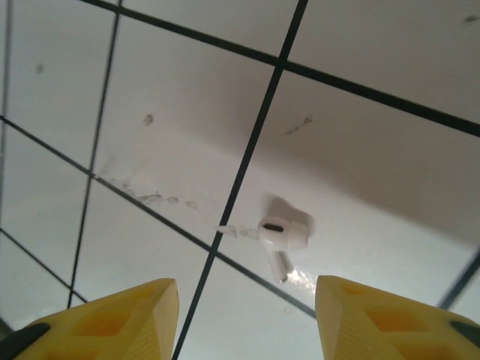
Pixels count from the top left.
The distance from the fingertips to the white earbud is 0.04m.
